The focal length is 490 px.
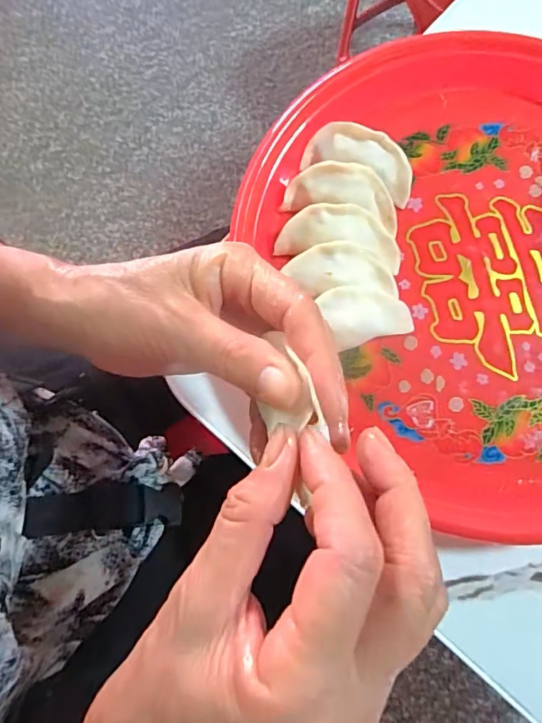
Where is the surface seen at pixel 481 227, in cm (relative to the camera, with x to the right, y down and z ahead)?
(14.4, -9.2, 31.1)

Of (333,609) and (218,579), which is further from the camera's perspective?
(218,579)

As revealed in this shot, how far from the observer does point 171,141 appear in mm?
1070

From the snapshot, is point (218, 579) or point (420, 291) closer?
point (218, 579)

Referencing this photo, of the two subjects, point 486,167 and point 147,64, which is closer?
point 486,167

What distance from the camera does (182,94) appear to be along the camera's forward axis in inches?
42.06

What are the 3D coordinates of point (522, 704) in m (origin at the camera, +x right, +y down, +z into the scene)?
(0.142, 0.188, 0.278)

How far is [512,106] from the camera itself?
0.324 m

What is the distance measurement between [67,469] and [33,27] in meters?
1.208

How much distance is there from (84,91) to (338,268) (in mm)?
1065

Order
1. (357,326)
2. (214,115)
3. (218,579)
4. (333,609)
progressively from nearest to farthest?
(333,609), (218,579), (357,326), (214,115)

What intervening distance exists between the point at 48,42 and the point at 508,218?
121.0 centimetres

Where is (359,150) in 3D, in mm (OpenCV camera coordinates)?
(60, -141, 307)

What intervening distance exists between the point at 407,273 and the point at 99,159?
967mm

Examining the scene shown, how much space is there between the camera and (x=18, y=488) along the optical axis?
275 millimetres

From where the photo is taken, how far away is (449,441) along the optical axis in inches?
11.68

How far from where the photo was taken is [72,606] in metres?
0.322

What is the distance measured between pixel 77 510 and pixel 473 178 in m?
0.338

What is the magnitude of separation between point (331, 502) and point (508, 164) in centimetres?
28.2

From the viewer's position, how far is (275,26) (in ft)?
3.523

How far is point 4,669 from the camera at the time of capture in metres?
0.221

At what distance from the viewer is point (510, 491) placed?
278 millimetres

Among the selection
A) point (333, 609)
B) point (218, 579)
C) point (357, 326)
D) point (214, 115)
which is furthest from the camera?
point (214, 115)
